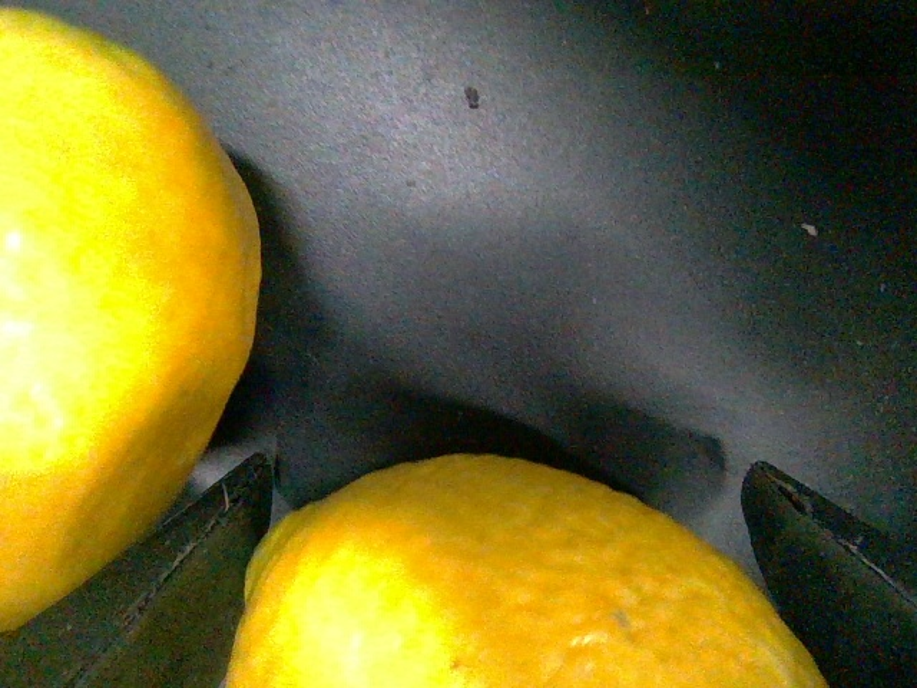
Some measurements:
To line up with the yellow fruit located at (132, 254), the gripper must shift left.
